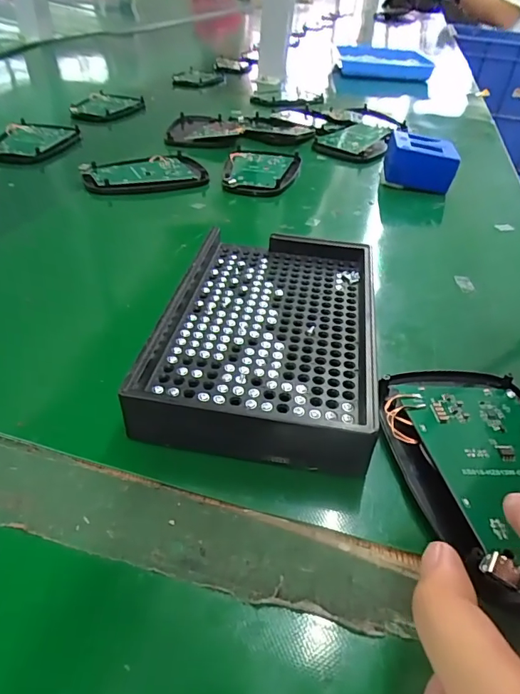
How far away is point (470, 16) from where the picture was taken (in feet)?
6.648

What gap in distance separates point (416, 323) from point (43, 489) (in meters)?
0.187

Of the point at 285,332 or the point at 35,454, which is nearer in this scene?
the point at 35,454

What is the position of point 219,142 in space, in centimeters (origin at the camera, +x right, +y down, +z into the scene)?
(-4.0, -19.9, 45.1)

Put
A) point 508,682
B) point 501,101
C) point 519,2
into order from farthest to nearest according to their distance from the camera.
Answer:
point 519,2 → point 501,101 → point 508,682

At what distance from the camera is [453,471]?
6.28 inches

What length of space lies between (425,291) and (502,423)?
0.345 feet

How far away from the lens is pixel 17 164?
40.5cm

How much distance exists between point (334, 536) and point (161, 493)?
6.0 centimetres

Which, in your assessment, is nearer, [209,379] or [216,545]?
[216,545]

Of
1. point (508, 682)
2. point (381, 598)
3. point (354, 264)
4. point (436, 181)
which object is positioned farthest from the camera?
point (436, 181)

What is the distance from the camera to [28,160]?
1.321 feet

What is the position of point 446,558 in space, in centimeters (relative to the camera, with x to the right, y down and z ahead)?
(4.2, 4.8, 10.5)

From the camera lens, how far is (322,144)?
46.3 centimetres

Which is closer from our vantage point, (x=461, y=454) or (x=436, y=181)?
(x=461, y=454)

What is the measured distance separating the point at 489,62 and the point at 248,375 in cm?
174.3

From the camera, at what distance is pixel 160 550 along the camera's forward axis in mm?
143

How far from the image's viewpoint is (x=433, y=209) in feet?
1.200

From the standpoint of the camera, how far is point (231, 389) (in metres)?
0.179

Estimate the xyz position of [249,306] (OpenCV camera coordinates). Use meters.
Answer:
(-0.005, -0.019, 0.222)

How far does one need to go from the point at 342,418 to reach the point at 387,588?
2.23 inches

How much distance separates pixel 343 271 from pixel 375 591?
16.0cm

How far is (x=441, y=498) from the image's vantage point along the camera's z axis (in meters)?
0.155
